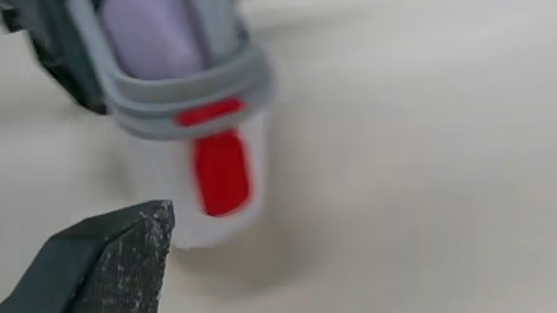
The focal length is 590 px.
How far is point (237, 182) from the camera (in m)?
0.170
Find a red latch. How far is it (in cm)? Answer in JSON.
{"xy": [222, 174], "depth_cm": 16.7}
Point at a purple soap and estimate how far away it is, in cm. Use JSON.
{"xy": [145, 12], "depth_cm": 16.3}
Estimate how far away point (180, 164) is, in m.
0.163
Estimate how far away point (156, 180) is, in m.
0.171
